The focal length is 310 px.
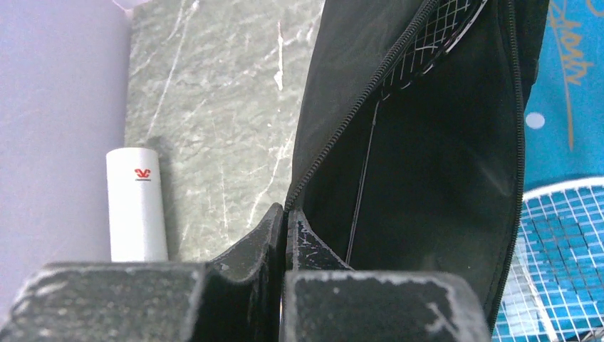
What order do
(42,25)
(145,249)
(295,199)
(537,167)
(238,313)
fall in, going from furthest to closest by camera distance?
(42,25) > (145,249) > (537,167) > (295,199) > (238,313)

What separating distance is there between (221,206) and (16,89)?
0.967 ft

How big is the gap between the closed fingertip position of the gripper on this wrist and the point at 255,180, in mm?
253

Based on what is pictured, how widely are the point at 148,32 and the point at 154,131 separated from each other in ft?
0.600

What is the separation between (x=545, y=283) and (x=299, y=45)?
37.1 centimetres

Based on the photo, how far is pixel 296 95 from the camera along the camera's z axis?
15.64 inches

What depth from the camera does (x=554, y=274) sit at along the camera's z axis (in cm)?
26.3

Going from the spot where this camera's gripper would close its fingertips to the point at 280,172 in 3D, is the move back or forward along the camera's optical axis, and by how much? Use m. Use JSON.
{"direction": "forward", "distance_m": 0.237}

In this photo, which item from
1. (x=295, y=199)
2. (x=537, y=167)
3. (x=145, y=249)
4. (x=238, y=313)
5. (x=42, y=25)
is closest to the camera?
(x=238, y=313)

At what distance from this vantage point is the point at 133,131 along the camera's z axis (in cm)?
48.9

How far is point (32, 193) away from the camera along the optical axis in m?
0.385

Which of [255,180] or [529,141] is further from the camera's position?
[255,180]

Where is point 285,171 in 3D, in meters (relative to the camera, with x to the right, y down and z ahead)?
(-0.019, -0.002, 0.384)

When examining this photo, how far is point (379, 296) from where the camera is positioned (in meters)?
0.032

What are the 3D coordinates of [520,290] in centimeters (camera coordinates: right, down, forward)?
(19.4, 10.4, 26.9)

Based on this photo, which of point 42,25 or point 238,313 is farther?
point 42,25

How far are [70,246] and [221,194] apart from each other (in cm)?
22.3

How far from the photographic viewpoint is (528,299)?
265 mm

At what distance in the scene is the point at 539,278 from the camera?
0.266 metres

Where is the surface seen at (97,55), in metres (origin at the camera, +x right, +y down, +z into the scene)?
(-0.330, -0.190, 0.494)

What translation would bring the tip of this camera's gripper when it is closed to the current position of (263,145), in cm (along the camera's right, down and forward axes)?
(-4.2, -5.3, 25.2)

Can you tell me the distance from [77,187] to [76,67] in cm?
18.1

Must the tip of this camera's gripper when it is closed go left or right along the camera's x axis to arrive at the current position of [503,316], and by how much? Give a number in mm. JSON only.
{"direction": "right", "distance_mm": 185}

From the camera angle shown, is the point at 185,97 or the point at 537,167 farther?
the point at 185,97

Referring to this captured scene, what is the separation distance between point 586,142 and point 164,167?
0.492m

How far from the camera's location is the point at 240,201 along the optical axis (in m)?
0.399

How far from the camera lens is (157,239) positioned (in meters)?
0.405
